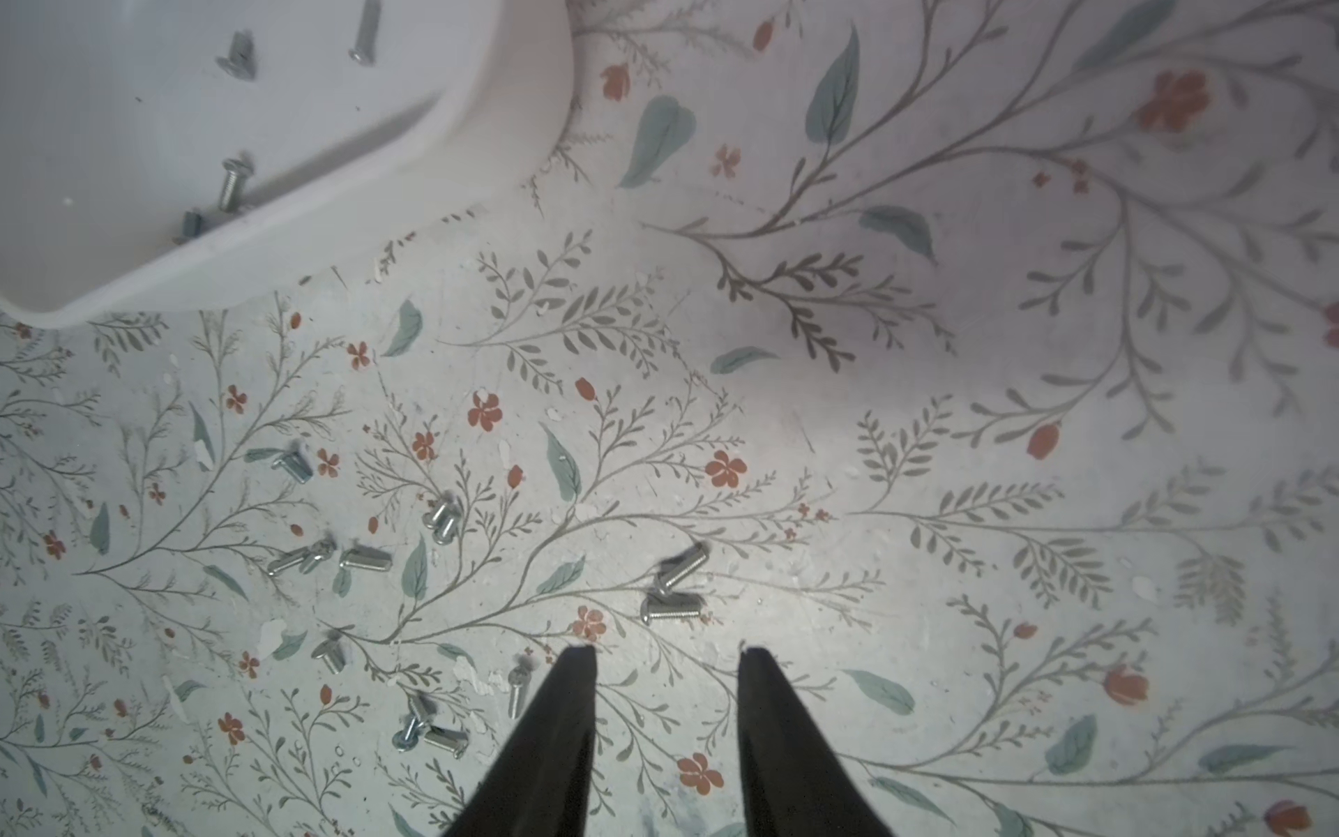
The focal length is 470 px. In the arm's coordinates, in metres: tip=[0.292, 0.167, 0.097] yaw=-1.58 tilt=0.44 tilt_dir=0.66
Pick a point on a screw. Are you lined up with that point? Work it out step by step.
Screw: at (239, 169)
Where the gripper would land: (731, 521)
Offset right in the picture ≈ -0.227 m
Offset up in the picture ≈ 0.137 m
Picture right, in the arm's axes = (cos(yaw), sin(yaw)) = (cos(-1.58), sin(-1.58)) = (-0.009, -1.000)
Picture up, in the arm's axes = (-sin(yaw), cos(yaw)) = (1.000, -0.009)
Move = offset right × picture right + offset up × picture up = -0.227 × (-0.009, -1.000) + 0.137 × (1.000, -0.009) = (0.139, 0.226) m
New position = tip + move = (0.292, 0.167) + (0.139, 0.226) = (0.431, 0.393) m
Length of the move = √(0.139² + 0.226²) = 0.265 m
Lined up (within 0.02 m)? 0.265 ≥ 0.02, so no
